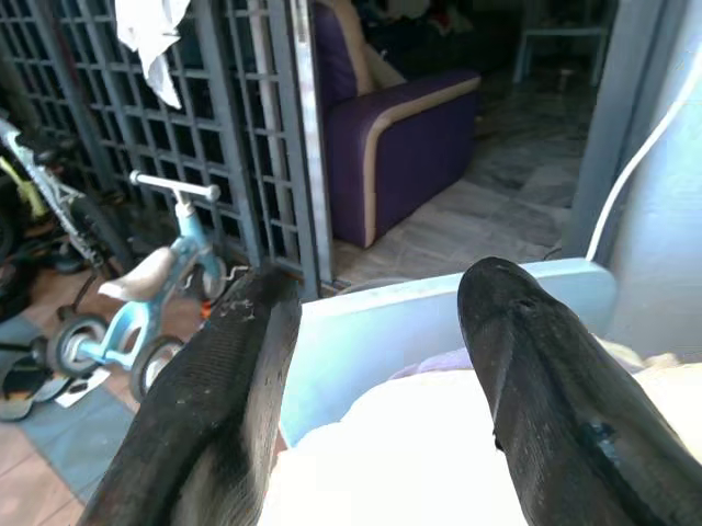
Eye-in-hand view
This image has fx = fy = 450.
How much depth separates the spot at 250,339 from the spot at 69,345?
1090 millimeters.
